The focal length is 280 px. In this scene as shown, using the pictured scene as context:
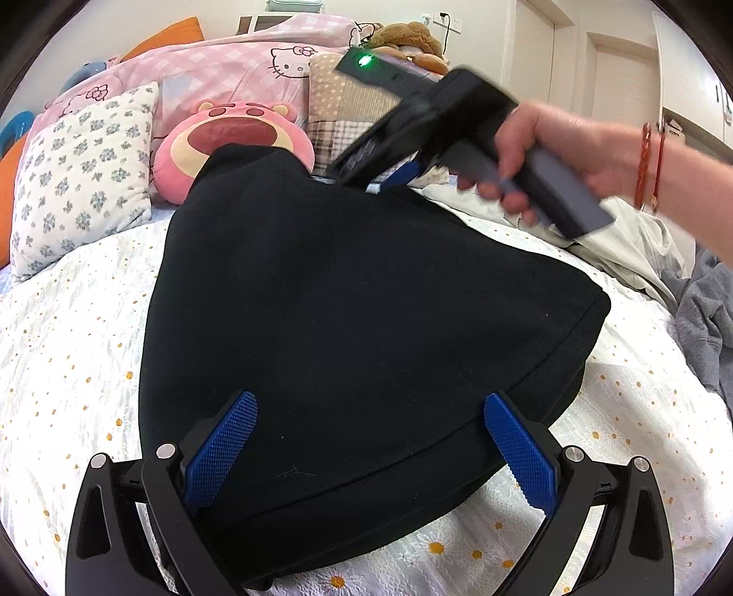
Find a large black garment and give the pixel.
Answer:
(348,312)

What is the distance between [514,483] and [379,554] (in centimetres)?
6.9

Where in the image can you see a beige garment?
[632, 239]

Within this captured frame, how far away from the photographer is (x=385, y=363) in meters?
0.11

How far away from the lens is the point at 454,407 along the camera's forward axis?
10.1cm

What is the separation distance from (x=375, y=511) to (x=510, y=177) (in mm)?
190

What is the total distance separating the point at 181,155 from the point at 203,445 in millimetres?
552

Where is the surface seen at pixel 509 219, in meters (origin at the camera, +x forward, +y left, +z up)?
(0.399, -0.228, 0.157)

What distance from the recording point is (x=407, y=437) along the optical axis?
92 mm

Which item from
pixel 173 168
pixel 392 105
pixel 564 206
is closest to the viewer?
pixel 564 206

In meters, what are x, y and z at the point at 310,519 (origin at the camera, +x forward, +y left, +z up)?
(0.071, 0.018, -0.064)

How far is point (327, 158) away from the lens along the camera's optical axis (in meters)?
0.60

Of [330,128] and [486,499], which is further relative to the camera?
[330,128]

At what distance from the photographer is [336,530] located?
0.07 m

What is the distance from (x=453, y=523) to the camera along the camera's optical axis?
0.290ft

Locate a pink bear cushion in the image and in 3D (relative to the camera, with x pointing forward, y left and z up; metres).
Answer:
(234, 138), at (0.405, 0.252, 0.333)

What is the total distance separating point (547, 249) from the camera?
1.088 ft

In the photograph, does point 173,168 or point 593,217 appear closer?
point 593,217

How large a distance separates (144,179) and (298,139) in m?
0.34

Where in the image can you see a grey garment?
[706,312]

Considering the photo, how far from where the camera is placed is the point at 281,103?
49.1cm

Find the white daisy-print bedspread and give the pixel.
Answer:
[69,349]

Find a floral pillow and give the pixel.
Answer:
(83,179)
